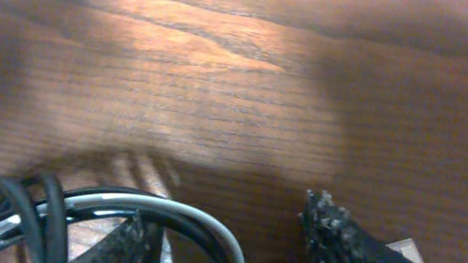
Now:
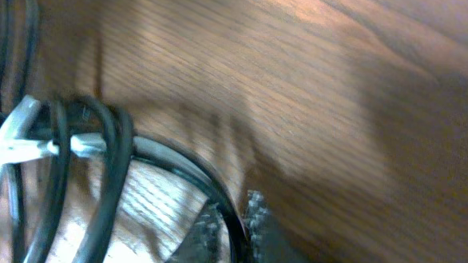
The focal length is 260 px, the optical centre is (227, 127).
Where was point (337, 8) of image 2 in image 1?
[174, 28]
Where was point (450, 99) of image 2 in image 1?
[301, 85]
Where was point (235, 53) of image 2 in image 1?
[84, 107]
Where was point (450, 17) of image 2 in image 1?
[278, 5]
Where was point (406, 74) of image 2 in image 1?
[255, 73]
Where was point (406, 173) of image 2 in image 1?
[282, 175]
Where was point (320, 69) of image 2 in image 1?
[172, 96]
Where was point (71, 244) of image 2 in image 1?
out of view
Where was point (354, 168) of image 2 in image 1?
[232, 188]
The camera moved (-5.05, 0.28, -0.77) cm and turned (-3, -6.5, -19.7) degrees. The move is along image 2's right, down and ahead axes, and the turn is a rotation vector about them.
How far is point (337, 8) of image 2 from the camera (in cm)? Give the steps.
Same point in image 1: (174, 28)
Lens distortion: small
Corrected for the turn = (174, 28) rotated by (3, 6.5, 19.7) degrees = (242, 6)
Disparity in x = 242 - 337 = -95 px
Pixels from centre = 242 - 227 = 15 px
Depth = (focal length · move right - pixels from centre · move ahead) / disparity = (260 · (-5.05) - 15 · (-0.77)) / (-95) = (-1313 - (-11.55)) / (-95) = -1301.45 / (-95) = 13.7 cm
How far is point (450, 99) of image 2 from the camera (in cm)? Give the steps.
Same point in image 1: (301, 85)
Lens distortion: small
Corrected for the turn = (301, 85) rotated by (3, 6.5, 19.7) degrees = (347, 103)
Disparity in x = 347 - 450 = -103 px
Pixels from centre = 347 - 227 = 120 px
Depth = (focal length · move right - pixels from centre · move ahead) / disparity = (260 · (-5.05) - 120 · (-0.77)) / (-103) = (-1313 - (-92.4)) / (-103) = -1220.6 / (-103) = 11.9 cm
